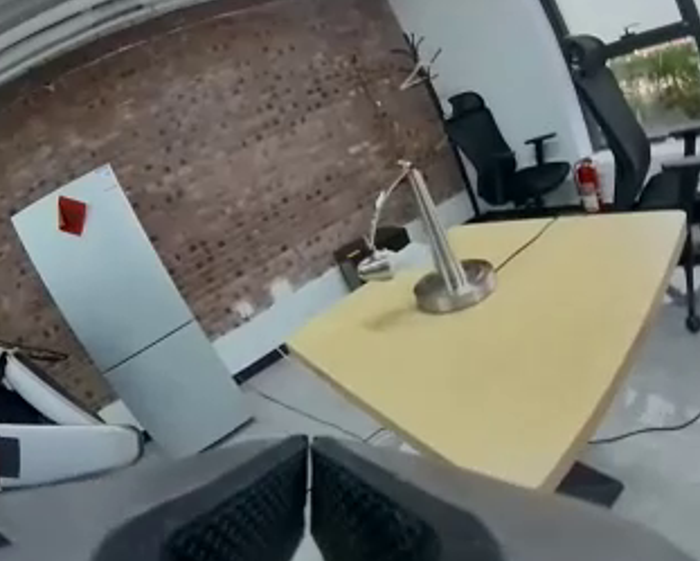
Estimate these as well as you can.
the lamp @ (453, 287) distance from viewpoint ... 0.58 m
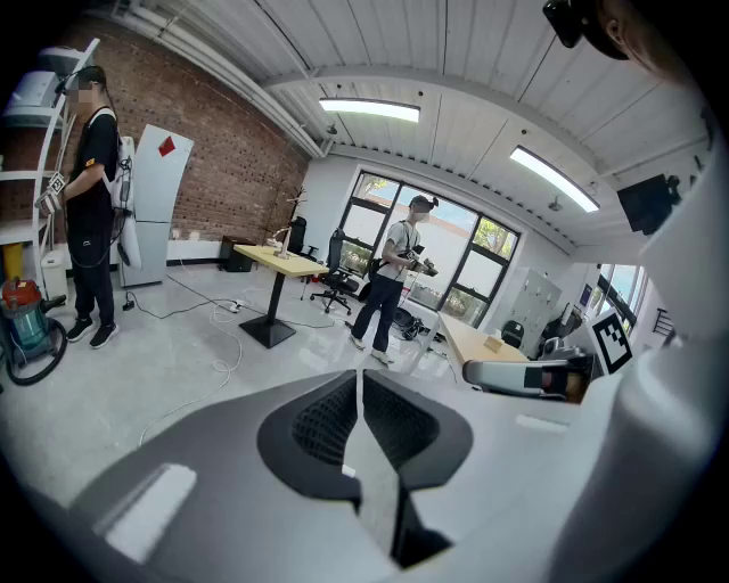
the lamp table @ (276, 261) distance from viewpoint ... 1.15 m
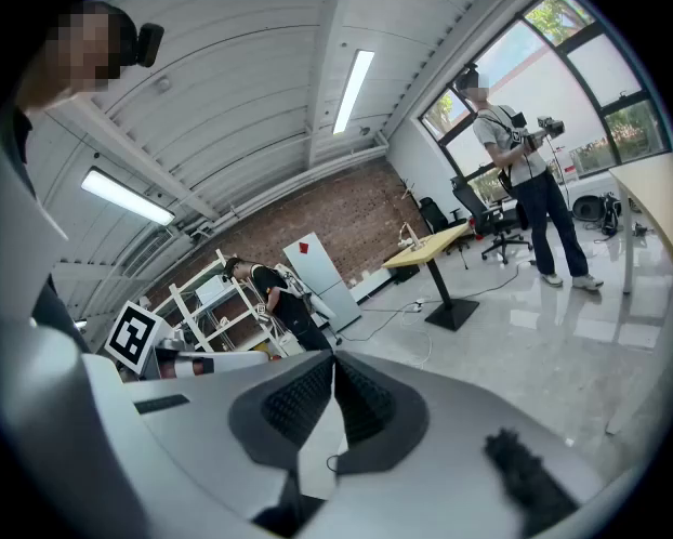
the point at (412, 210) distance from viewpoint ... 3.49 m
